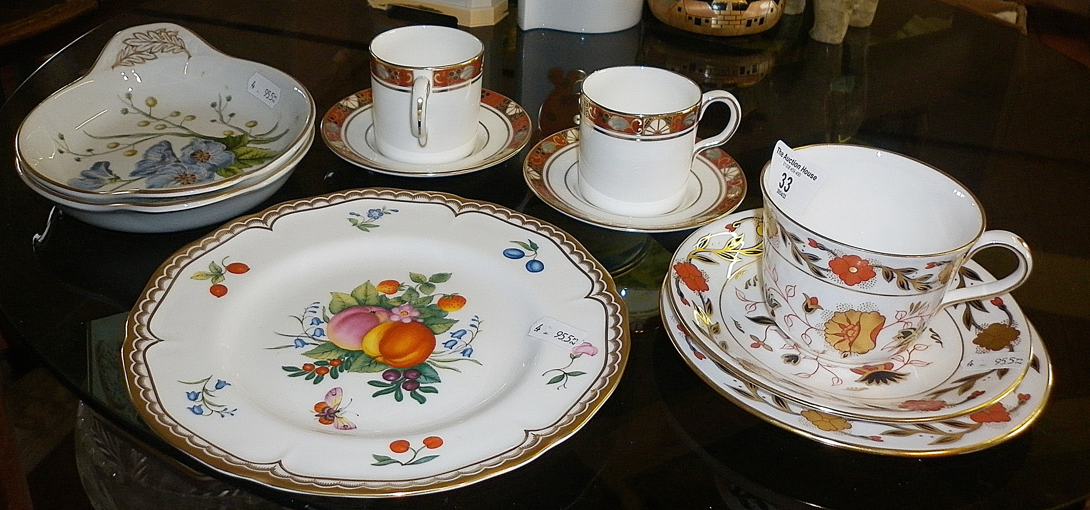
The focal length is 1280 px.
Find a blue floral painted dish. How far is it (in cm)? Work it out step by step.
Pixel: (164, 121)
Edge pixels: (15, 141), (312, 102)
Size in the image = sqrt((312 - 15)**2 + (141 - 102)**2) = 300 px
Physical size ~ 16.4 cm
Depth = focal length * physical size / size in the image = 1280 * 16.4 / 300 = 70.0 cm
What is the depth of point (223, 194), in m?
0.586
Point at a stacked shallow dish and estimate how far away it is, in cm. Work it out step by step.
Pixel: (847, 389)
Edge pixels: (661, 304), (1040, 412)
Size in the image = sqrt((1040 - 661)**2 + (412 - 304)**2) = 394 px
Physical size ~ 16.1 cm
Depth = focal length * physical size / size in the image = 1280 * 16.1 / 394 = 52.3 cm
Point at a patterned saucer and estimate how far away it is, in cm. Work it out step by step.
Pixel: (876, 431)
Edge pixels: (687, 363), (1027, 425)
Size in the image = sqrt((1027 - 687)**2 + (425 - 363)**2) = 346 px
Physical size ~ 13.2 cm
Depth = focal length * physical size / size in the image = 1280 * 13.2 / 346 = 48.8 cm
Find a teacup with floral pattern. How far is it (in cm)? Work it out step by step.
Pixel: (872, 253)
Edge pixels: (763, 277), (1016, 235)
Size in the image = sqrt((1016 - 763)**2 + (277 - 235)**2) = 256 px
Physical size ~ 10.6 cm
Depth = focal length * physical size / size in the image = 1280 * 10.6 / 256 = 53.0 cm
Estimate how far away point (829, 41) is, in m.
0.873
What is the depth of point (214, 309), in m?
0.541
